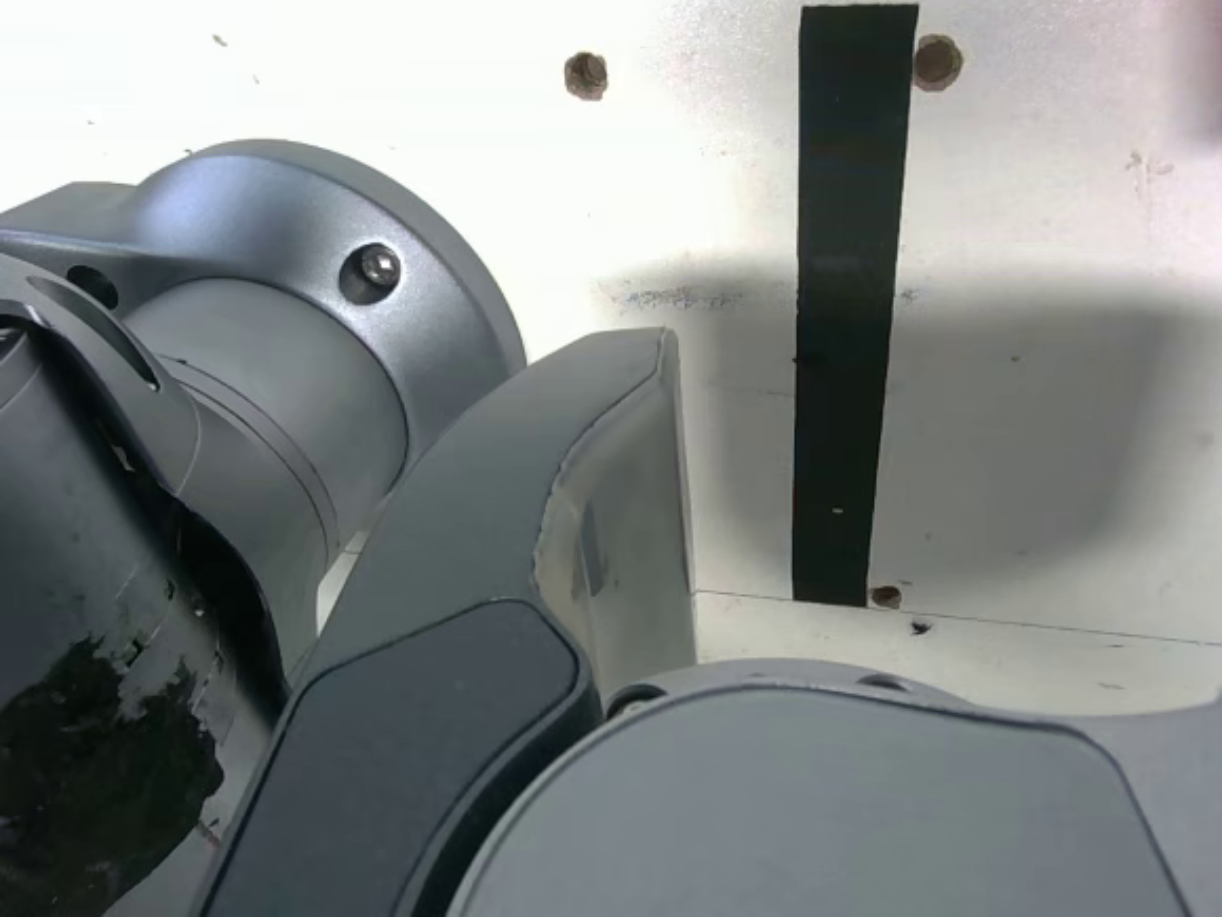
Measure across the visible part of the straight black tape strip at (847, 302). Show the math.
Real span ≈ 1.9 cm
Endpoints: (799, 298), (891, 306)
Span in pixels = √((891 − 799)² + (306 − 298)²) = 92 px
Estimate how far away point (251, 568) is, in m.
0.136
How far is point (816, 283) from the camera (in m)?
0.173
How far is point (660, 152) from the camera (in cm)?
16.3
